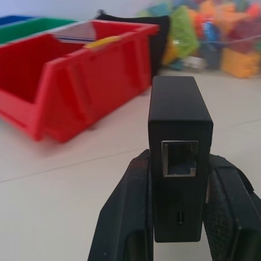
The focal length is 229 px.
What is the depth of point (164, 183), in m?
0.077
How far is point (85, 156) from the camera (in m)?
0.233
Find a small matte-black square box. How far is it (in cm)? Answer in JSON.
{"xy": [179, 151], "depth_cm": 7.3}
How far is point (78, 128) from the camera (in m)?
0.261
